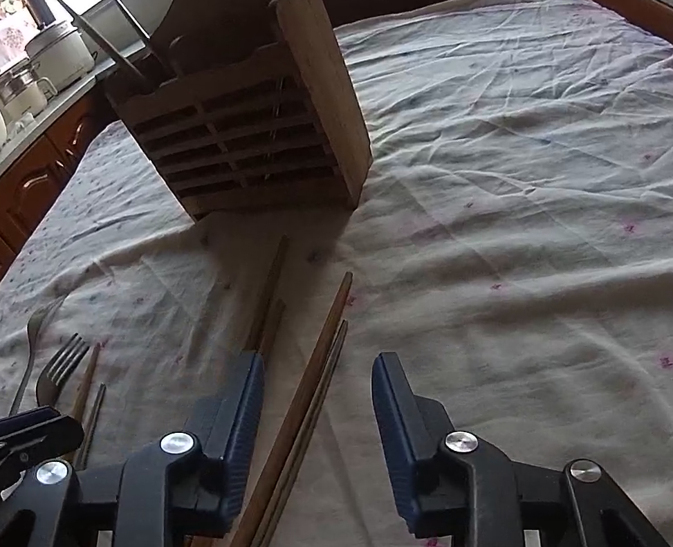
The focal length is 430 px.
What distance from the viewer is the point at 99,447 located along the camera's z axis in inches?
8.01

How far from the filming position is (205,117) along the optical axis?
0.801 feet

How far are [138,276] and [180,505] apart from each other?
0.883ft

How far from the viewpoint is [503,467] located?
0.072 metres

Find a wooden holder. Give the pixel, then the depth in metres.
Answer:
(250, 124), 0.241 metres

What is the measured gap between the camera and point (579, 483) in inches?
2.60

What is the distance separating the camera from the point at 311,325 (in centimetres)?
21.8

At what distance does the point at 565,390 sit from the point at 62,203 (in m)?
0.610

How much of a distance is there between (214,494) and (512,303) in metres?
0.155

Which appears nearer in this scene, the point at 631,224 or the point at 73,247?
the point at 631,224

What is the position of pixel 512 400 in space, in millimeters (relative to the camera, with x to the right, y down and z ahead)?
(70, 51, 154)

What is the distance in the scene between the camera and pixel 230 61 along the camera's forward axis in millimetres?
214

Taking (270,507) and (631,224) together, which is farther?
(631,224)

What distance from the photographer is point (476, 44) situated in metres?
0.387

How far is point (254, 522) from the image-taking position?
0.502 ft

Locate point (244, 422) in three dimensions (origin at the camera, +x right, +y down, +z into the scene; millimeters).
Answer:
(-21, 34, 91)

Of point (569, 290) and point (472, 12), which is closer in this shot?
point (569, 290)

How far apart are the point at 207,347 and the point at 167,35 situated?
22.6cm
